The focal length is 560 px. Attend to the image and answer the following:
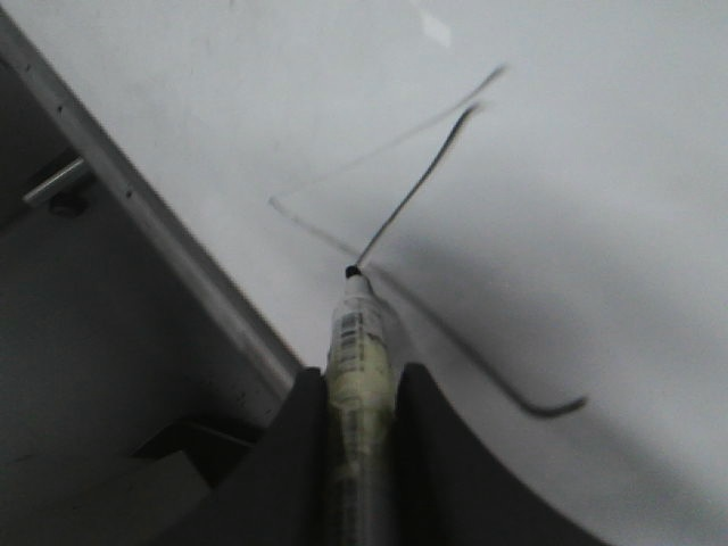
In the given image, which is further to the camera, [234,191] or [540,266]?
[234,191]

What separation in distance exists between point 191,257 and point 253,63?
0.079 metres

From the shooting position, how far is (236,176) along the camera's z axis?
0.202 metres

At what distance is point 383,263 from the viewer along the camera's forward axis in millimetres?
172

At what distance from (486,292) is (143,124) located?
156 mm

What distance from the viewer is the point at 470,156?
147mm

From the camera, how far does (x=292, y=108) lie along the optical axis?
179mm

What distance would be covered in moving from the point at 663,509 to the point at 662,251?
6.5 centimetres

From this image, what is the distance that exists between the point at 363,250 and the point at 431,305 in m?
0.028

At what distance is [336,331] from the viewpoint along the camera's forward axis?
0.405 feet

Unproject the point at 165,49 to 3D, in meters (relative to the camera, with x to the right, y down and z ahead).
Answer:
(-0.075, -0.079, 0.209)

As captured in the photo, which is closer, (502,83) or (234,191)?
(502,83)

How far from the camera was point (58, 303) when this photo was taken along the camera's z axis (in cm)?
122.2

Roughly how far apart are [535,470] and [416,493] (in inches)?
3.37

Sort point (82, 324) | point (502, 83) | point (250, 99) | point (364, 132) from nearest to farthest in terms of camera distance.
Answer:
point (502, 83), point (364, 132), point (250, 99), point (82, 324)

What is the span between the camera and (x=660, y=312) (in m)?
0.128

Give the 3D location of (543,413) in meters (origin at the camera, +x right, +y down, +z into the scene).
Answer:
(0.047, 0.041, 0.152)

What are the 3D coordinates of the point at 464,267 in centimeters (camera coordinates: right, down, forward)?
(2.7, 0.2, 15.6)

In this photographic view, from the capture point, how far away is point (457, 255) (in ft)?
0.513

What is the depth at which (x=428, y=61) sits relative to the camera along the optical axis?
0.149 meters

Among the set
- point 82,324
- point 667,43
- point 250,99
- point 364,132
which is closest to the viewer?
point 667,43

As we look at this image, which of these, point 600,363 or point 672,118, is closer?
point 672,118
